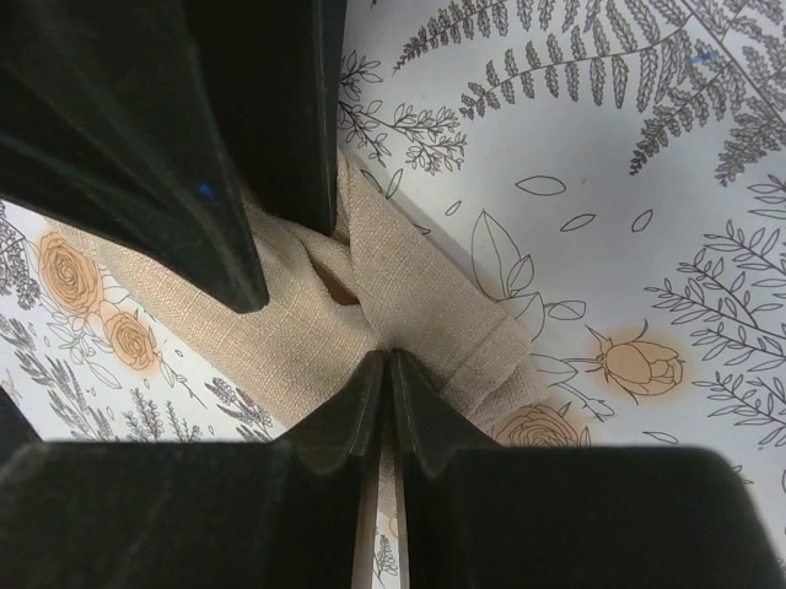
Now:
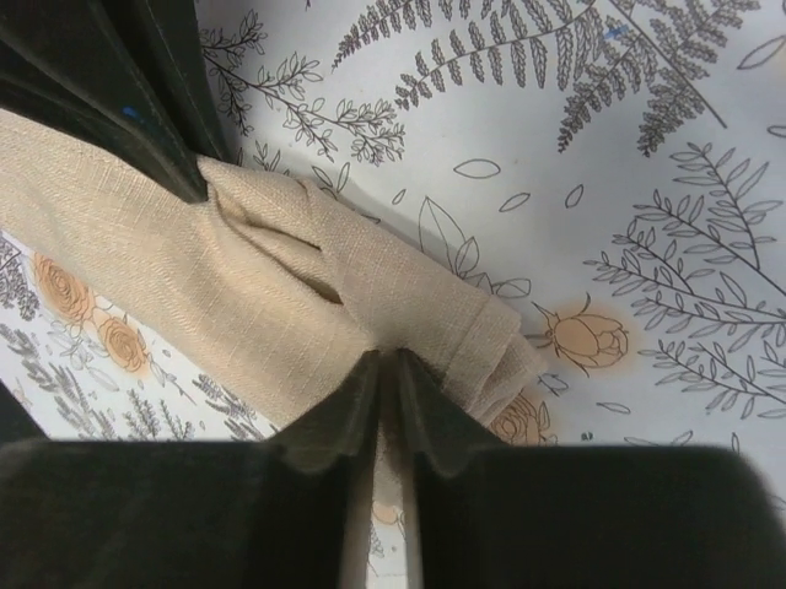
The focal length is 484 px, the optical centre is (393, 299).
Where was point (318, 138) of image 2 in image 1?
[371, 141]
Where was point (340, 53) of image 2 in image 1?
[404, 55]
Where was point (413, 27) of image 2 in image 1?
[487, 35]
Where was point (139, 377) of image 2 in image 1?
[145, 376]
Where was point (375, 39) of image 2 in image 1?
[444, 44]
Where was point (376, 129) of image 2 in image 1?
[435, 137]
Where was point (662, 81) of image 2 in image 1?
[748, 110]
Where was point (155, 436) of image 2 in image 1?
[157, 437]
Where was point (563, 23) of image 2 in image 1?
[649, 44]
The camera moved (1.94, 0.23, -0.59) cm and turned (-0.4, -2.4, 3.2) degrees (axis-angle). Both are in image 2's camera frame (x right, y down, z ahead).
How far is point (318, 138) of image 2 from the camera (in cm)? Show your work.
In image 1: (371, 141)
Lens distortion: small
Without the rotation = (371, 141) rotated by (0.4, 2.4, -3.2) degrees = (382, 138)
Shift in x = 382 − 318 = 64 px
Pixels from centre = 382 − 393 = -11 px
Depth = (focal length × move right − pixels from centre × move ahead) / shift = (484 × 1.94 − (-11) × (-0.59)) / 64 = (938.96 − 6.49) / 64 = 932.47 / 64 = 14.6 cm
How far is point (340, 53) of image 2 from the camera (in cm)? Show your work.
In image 1: (404, 55)
Lens distortion: small
Without the rotation = (404, 55) rotated by (0.4, 2.4, -3.2) degrees = (411, 50)
Shift in x = 411 − 340 = 71 px
Pixels from centre = 411 − 393 = 18 px
Depth = (focal length × move right − pixels from centre × move ahead) / shift = (484 × 1.94 − 18 × (-0.59)) / 71 = (938.96 − (-10.62)) / 71 = 949.58 / 71 = 13.4 cm
